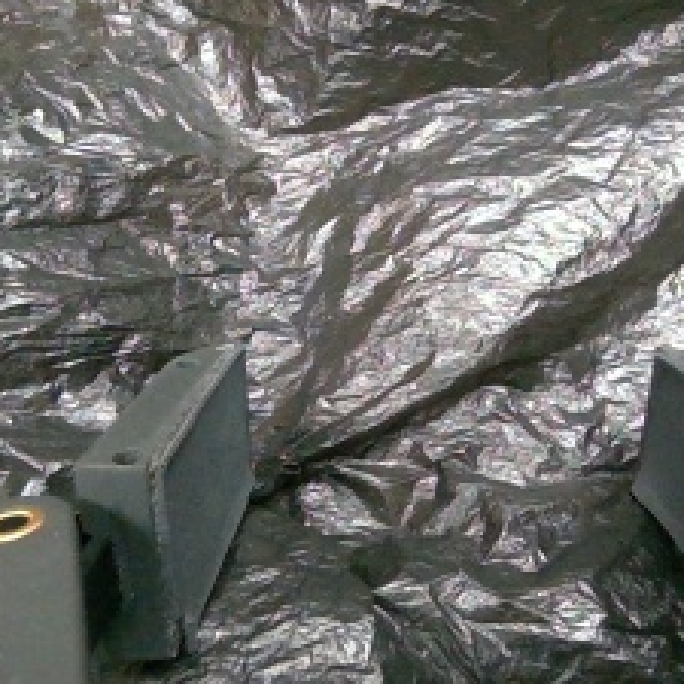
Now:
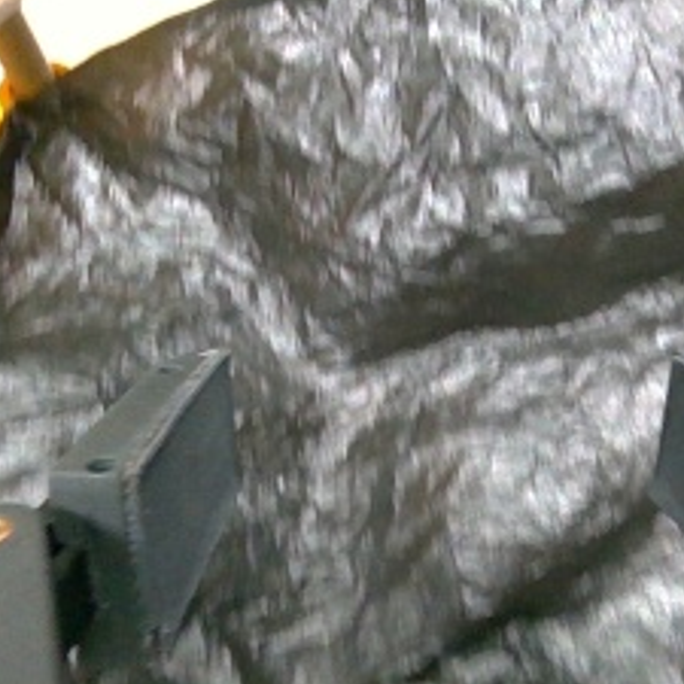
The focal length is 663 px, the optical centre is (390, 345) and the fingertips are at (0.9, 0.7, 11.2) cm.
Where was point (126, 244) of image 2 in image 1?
out of view
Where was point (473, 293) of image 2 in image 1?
[451, 37]
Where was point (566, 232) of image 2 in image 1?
out of view
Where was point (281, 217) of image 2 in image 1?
out of view
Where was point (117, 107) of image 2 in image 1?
out of view
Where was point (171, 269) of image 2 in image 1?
[93, 11]
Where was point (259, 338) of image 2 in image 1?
[198, 94]
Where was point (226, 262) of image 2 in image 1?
[160, 9]
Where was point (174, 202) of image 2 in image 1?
out of view
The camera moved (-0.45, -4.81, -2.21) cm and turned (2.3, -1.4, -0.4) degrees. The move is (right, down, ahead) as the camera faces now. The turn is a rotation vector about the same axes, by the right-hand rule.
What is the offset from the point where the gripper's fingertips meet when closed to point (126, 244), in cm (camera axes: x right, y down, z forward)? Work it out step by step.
In image 1: out of view, so can't triangulate
Depth by eye ≈ 16.7 cm
Right of the camera = (x - centre x) × depth / focal length = (126 - 390) × 16.7 / 663 = -6.6 cm
Down from the camera = (y - centre y) × depth / focal length = (244 - 345) × 16.7 / 663 = -2.5 cm
From the fingertips = (right, down, depth) - fingertips = (-6.6, -2.5, 16.7) - (0.9, 0.7, 11.2) = (-7.5, -3.2, 5.5) cm
Between the fingers? no
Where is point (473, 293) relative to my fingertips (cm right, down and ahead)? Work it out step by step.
In image 1: (451, 37)
Lens distortion: small
Corrected for the turn = (451, 37) rotated by (-2.3, 1.4, 0.4) degrees = (468, 69)
Shift in y = 69 - 293 = -224 px
Pixels from centre = 69 - 345 = -276 px
Depth = (focal length × move down - pixels from centre × move ahead) / shift = (663 × (-4.81) - (-276) × (-2.21)) / (-224) = (-3189.03 - 609.96) / (-224) = -3798.99 / (-224) = 17.0 cm
Right of the camera = (x - centre x) × depth / focal length = (473 - 390) × 17.0 / 663 = 2.1 cm
Down from the camera = (y - centre y) × depth / focal length = (293 - 345) × 17.0 / 663 = -1.3 cm
From the fingertips = (right, down, depth) - fingertips = (2.1, -1.3, 17.0) - (0.9, 0.7, 11.2) = (1.2, -2.0, 5.8) cm
Between the fingers? no
